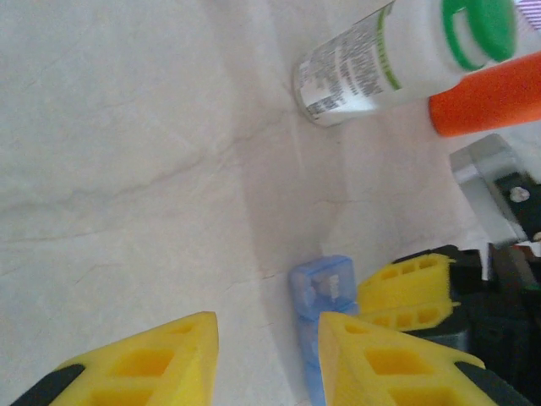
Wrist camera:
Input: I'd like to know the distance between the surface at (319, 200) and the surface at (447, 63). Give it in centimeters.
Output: Estimated: 10.5 centimeters.
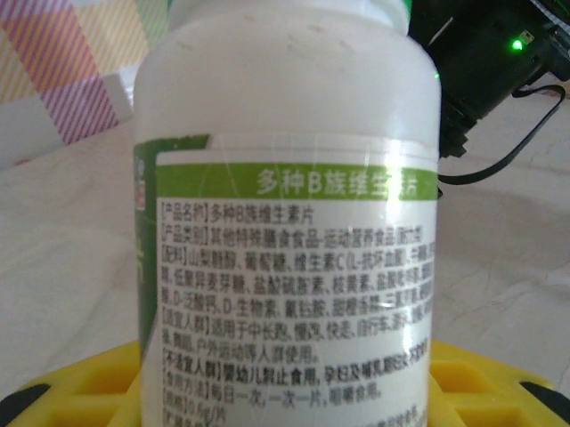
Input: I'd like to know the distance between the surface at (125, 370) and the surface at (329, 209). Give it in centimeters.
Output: Estimated: 5.5 centimeters.
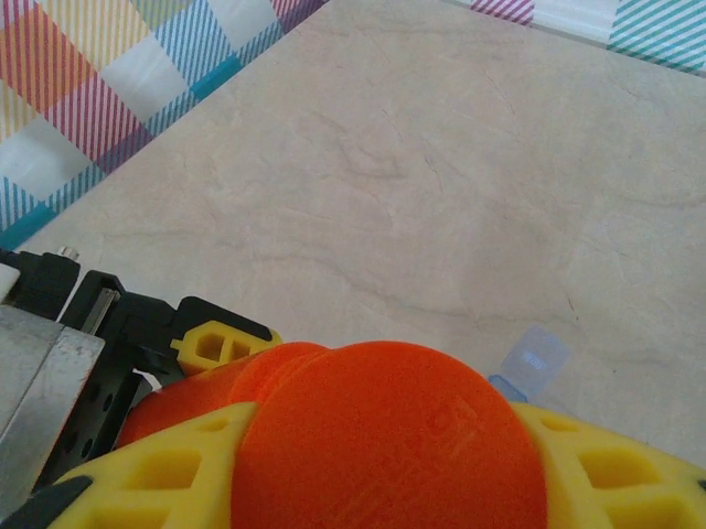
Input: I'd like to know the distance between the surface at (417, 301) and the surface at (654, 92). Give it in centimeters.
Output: Estimated: 29.3 centimeters.
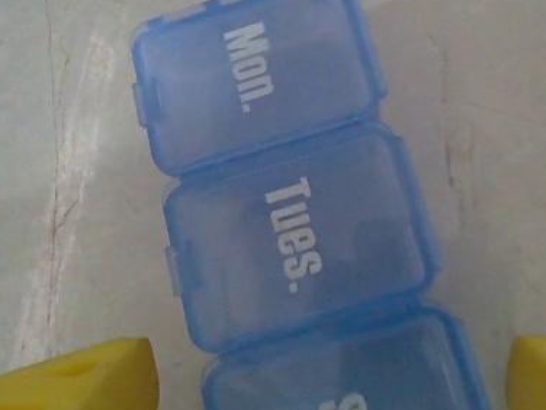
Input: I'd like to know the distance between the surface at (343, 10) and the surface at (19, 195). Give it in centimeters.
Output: Estimated: 7.8 centimeters.
